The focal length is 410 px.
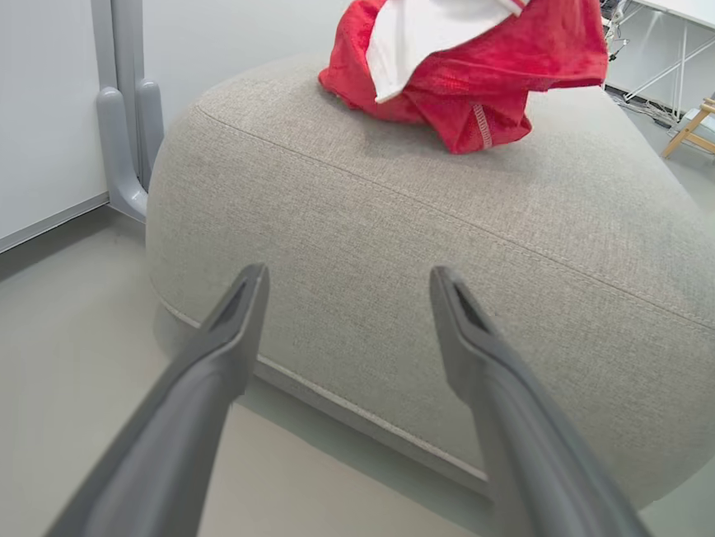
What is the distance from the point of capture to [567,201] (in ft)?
1.038

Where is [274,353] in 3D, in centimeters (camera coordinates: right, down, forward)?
(-8.0, 8.2, 39.2)

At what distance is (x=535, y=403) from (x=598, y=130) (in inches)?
19.70

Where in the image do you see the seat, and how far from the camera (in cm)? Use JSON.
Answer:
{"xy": [469, 245], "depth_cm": 29.4}

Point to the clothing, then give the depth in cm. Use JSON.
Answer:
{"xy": [469, 63], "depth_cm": 27.6}

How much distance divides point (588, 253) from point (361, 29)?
0.787 ft

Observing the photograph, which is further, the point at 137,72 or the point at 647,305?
the point at 137,72

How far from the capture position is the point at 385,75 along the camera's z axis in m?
0.283

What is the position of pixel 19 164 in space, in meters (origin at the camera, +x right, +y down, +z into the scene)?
(-0.406, -0.125, 0.449)

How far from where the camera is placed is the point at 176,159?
341mm

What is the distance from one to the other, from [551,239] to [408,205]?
0.106 meters

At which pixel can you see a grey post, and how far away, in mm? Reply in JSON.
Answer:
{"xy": [123, 96], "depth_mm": 547}

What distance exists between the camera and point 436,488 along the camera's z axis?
0.474 meters

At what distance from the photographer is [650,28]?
2.823m

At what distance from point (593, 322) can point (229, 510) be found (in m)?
0.375

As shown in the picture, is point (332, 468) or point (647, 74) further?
point (647, 74)

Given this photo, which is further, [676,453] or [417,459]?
[417,459]

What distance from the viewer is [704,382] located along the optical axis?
28.8 centimetres

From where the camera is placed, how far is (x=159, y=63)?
0.577 metres

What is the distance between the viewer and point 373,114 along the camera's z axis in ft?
1.099
